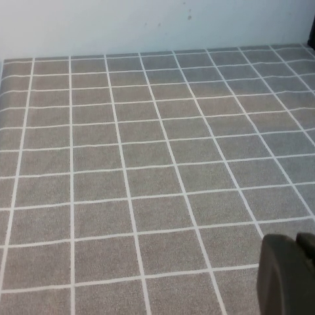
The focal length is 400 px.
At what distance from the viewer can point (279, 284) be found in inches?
3.44

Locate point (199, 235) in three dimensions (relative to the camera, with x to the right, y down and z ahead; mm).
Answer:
(33, 62, 312)

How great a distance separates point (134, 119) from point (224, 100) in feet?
0.368

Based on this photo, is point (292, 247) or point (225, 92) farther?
point (225, 92)

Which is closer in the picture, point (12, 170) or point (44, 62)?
point (12, 170)

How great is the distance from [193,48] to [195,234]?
33.6 centimetres

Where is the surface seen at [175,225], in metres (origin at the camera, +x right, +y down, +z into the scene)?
(0.014, 0.055, 0.319)

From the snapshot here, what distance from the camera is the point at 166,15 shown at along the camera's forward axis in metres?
0.533

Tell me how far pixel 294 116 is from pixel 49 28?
0.322 meters

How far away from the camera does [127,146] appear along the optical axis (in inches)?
15.55

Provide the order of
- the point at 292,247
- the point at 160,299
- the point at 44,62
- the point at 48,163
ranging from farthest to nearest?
the point at 44,62
the point at 48,163
the point at 160,299
the point at 292,247

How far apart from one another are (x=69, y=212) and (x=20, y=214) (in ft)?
0.132

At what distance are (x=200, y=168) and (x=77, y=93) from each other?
189 mm

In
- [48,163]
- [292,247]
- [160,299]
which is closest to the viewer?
[292,247]

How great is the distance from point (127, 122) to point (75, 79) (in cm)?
11.8

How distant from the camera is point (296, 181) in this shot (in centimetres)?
36.5

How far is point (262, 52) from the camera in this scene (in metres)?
0.568

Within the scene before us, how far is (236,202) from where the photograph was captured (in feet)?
1.122

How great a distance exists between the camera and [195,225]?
1.048 feet

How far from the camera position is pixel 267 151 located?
1.299 ft

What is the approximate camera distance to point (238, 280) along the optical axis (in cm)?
28.4

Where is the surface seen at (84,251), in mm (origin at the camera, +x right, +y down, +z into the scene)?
(-55, 70, 293)
